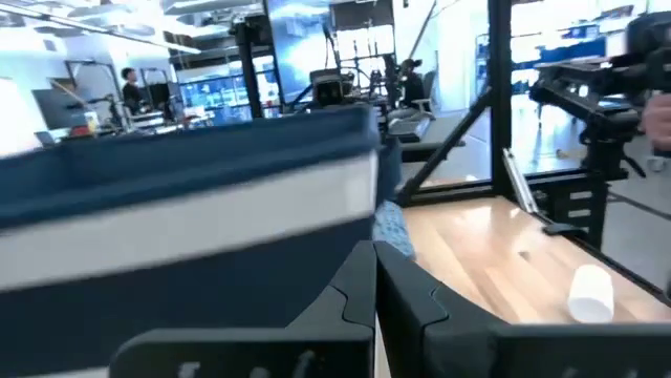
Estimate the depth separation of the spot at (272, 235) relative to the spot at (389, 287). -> 9.0 cm
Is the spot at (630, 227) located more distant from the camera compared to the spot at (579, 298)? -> yes
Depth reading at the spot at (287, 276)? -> 18.1 cm
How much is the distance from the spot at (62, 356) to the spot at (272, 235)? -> 13.5 cm
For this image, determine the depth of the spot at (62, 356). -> 18.2 cm
